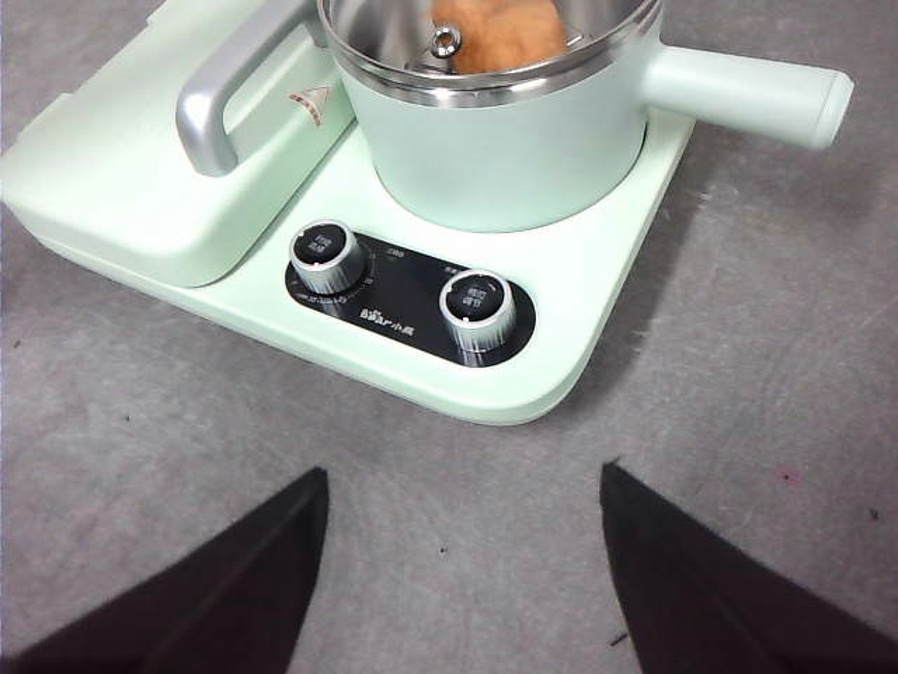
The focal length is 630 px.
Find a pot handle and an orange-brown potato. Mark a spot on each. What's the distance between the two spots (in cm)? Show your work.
Pot handle: pixel (783, 101), depth ≈ 26.1 cm
Orange-brown potato: pixel (507, 34), depth ≈ 28.1 cm
Offset across the image ≈ 11.8 cm
Depth offset = 28.1 - 26.1 = 2.0 cm
Straight-line distance = √(offset across the image² + depth offset²) = √(11.8² + 2.0²) = 12.0 cm
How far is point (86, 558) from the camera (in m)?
0.325
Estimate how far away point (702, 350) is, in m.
0.335
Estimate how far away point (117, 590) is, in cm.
31.4
